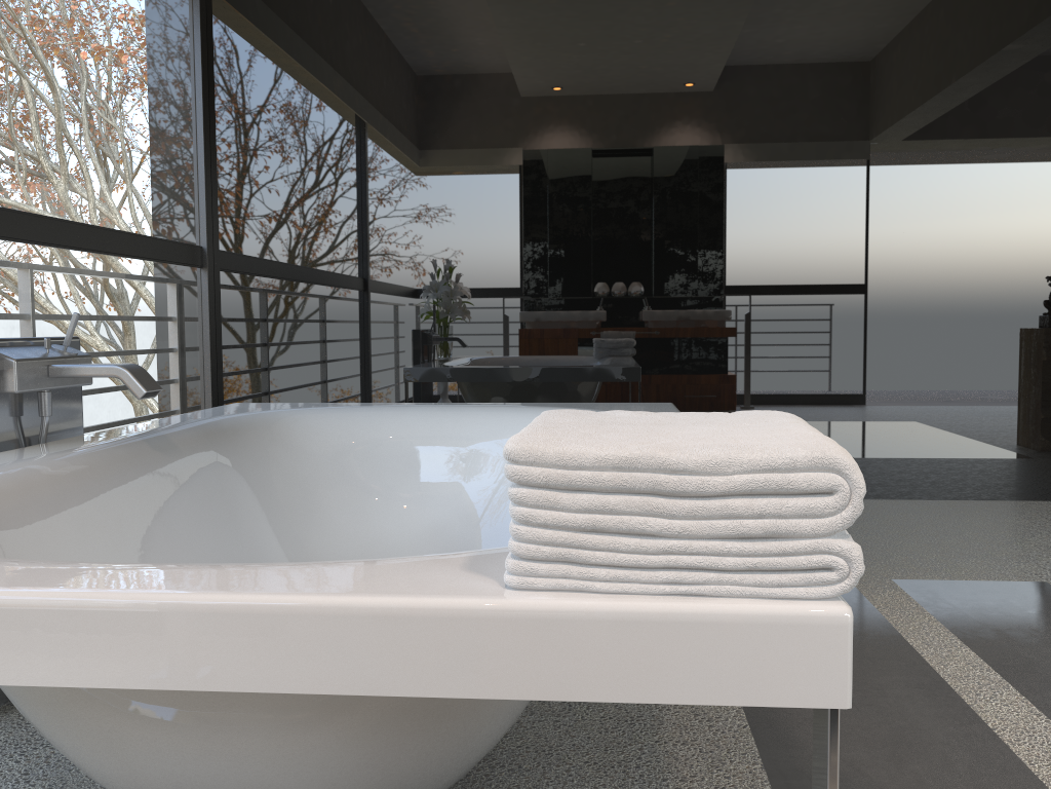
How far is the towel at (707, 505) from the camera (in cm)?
91.6
